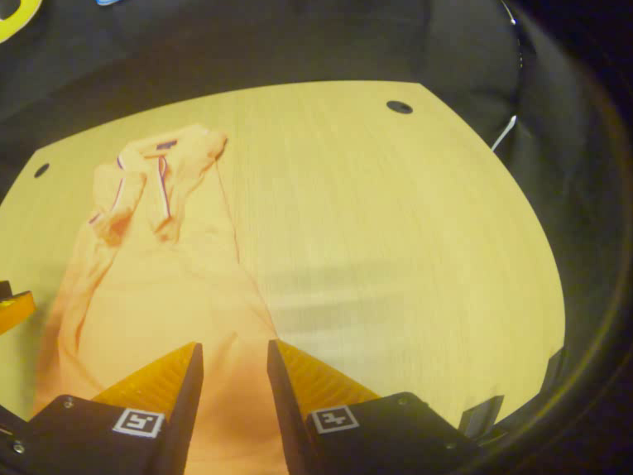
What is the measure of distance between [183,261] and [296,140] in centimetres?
27.4

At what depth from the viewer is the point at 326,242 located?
286 millimetres

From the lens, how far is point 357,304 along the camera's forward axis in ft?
0.813

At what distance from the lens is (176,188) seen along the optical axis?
320 millimetres

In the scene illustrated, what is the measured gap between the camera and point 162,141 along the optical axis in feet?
1.306

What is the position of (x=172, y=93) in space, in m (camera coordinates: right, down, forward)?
(-0.301, -0.385, 0.459)

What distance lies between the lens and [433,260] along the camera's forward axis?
28.0 cm

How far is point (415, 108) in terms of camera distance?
0.480 meters

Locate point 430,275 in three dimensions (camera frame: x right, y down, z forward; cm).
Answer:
(12.7, 4.5, 26.9)

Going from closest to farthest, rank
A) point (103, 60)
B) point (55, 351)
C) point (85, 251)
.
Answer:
point (55, 351)
point (85, 251)
point (103, 60)

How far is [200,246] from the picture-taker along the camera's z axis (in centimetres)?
27.1

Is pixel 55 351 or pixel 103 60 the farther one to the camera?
pixel 103 60

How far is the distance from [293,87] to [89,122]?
53.5 cm

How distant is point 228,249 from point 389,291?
0.175 metres

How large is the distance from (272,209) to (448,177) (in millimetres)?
268

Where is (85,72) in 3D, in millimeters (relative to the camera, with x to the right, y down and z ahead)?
(-471, -439, 309)

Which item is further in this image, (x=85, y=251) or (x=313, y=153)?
(x=313, y=153)

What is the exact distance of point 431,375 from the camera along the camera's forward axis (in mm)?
209

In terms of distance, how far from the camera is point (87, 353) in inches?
6.90

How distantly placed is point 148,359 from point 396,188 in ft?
1.192

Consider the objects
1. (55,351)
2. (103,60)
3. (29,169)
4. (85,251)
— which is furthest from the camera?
(29,169)

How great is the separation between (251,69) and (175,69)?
0.171 metres

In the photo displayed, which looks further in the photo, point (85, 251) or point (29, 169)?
point (29, 169)
